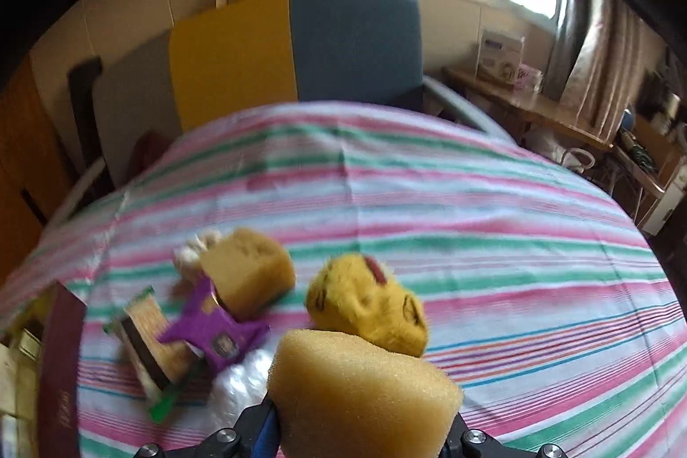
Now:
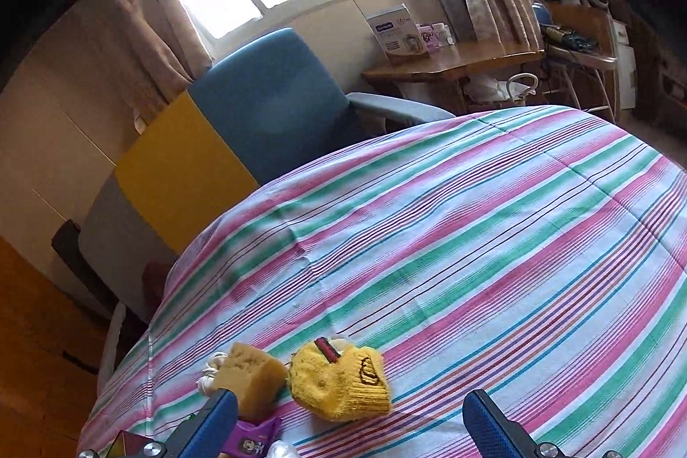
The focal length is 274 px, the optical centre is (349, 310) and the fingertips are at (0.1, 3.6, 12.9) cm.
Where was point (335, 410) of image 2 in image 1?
[369, 334]
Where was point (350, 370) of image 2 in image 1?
[395, 300]
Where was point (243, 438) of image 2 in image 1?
[222, 332]
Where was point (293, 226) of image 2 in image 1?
[345, 150]
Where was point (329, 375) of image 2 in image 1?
[374, 295]
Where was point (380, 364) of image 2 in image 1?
[420, 309]
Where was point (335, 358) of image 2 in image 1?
[382, 283]
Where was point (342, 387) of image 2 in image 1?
[382, 314]
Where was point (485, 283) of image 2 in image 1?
[513, 287]
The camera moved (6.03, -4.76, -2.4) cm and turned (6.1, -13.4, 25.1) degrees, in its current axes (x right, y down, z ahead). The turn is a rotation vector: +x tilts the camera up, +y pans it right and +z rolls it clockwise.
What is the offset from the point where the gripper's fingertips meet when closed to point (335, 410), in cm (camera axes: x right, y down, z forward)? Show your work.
In image 1: (369, 334)
Lens distortion: small
Without the rotation = (369, 334) rotated by (-6.1, 13.4, -25.1) degrees = (450, 339)
Parallax in x = 450 - 335 = 115 px
Pixels from centre = 450 - 349 = 101 px
Depth = (focal length × move right - pixels from centre × move ahead) / parallax = (274 × 6.03 - 101 × (-2.4)) / 115 = (1652.22 - (-242.4)) / 115 = 1894.62 / 115 = 16.5 cm
Right of the camera ≈ -0.9 cm
Down from the camera ≈ 6.2 cm
From the fingertips = (right, down, depth) - fingertips = (-0.9, 6.2, 16.5) - (0.1, 3.6, 12.9) = (-1.0, 2.6, 3.6) cm
Between the fingers? no
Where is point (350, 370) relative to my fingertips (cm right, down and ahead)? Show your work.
In image 1: (395, 300)
Lens distortion: small
Without the rotation = (395, 300) rotated by (-6.1, 13.4, -25.1) degrees = (460, 294)
Parallax in x = 460 - 350 = 110 px
Pixels from centre = 460 - 349 = 111 px
Depth = (focal length × move right - pixels from centre × move ahead) / parallax = (274 × 6.03 - 111 × (-2.4)) / 110 = (1652.22 - (-266.4)) / 110 = 1918.62 / 110 = 17.4 cm
Right of the camera = (x - centre x) × depth / focal length = (350 - 349) × 17.4 / 274 = 0.1 cm
Down from the camera = (y - centre y) × depth / focal length = (370 - 310) × 17.4 / 274 = 3.8 cm
From the fingertips = (right, down, depth) - fingertips = (0.1, 3.8, 17.4) - (0.1, 3.6, 12.9) = (0.0, 0.2, 4.5) cm
Between the fingers? no
